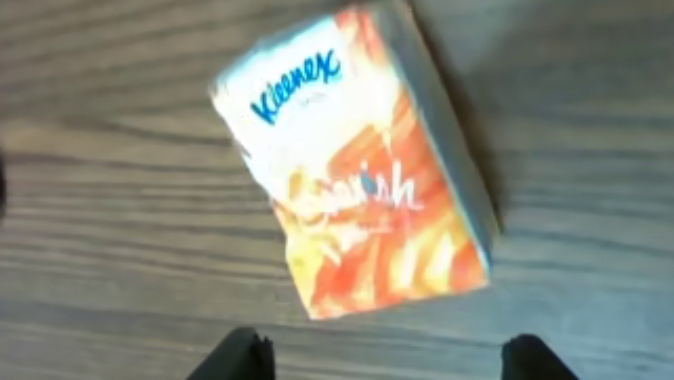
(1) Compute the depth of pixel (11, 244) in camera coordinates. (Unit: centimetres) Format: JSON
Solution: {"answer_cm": 26.7}
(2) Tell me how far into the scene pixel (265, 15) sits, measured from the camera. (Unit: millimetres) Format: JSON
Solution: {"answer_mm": 190}
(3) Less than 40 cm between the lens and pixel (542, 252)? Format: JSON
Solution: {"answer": true}
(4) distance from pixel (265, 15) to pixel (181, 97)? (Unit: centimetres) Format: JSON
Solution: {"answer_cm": 4.0}
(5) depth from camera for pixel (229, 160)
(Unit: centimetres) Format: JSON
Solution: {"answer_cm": 21.4}
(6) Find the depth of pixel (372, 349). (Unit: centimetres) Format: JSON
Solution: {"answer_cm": 22.3}
